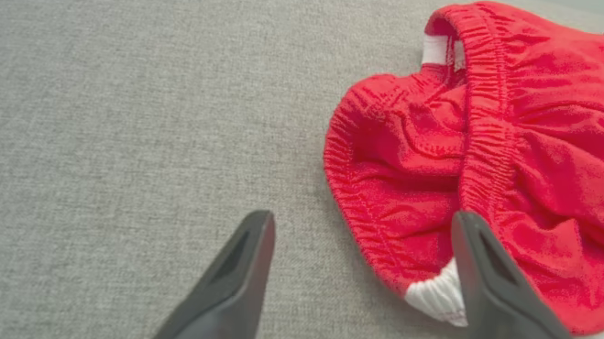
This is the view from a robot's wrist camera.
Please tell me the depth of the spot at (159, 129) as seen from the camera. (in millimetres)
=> About 188 millimetres.
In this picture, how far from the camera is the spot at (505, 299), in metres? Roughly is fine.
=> Approximately 0.07 metres.
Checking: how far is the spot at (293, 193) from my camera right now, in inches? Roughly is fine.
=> Looks like 7 inches.
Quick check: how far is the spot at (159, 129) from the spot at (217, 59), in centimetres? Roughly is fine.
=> They're about 6 centimetres apart.
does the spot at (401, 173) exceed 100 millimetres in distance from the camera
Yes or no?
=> Yes
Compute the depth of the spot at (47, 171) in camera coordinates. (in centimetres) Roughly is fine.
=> About 17 centimetres from the camera.
